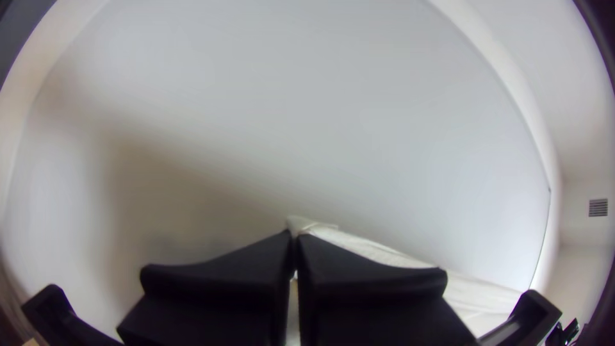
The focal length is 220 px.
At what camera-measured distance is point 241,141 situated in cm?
14.0

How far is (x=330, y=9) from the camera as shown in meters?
0.158

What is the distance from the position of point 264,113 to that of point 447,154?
6.73 inches

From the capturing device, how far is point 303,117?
0.149 m

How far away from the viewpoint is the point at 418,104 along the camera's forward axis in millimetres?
169

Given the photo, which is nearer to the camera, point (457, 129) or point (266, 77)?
point (266, 77)

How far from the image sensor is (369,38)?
16.4 centimetres

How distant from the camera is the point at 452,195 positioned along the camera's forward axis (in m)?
0.173

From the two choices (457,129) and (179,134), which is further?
(457,129)

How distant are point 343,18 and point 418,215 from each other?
0.615 feet

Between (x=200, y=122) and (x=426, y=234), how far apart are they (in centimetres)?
20.3

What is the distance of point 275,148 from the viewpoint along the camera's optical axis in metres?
0.144

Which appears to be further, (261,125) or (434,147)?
(434,147)

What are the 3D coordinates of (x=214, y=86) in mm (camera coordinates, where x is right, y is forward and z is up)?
(-54, 138, 63)

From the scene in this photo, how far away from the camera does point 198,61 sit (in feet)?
0.446

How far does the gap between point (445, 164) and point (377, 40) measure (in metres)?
0.132

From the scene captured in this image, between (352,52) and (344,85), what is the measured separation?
36mm

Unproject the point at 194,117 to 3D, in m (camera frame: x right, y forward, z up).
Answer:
(-0.066, 0.135, 0.040)

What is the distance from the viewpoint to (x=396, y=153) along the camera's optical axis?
162mm

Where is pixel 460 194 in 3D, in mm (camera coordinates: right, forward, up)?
(171, 176, -17)

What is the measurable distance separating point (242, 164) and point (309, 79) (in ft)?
0.257
